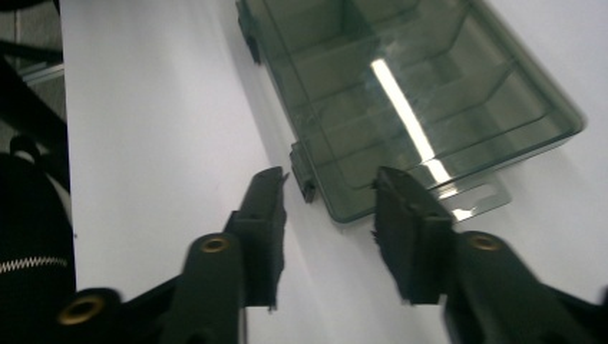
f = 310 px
**Which of these two is further from the camera: the spot at pixel (x=356, y=271), the spot at pixel (x=254, y=192)?**
the spot at pixel (x=356, y=271)

**Need depth of the spot at pixel (x=475, y=76) from the camera.**
173 mm

**Say which is nearer to the lens: the spot at pixel (x=33, y=169) or the spot at pixel (x=570, y=72).**
the spot at pixel (x=570, y=72)

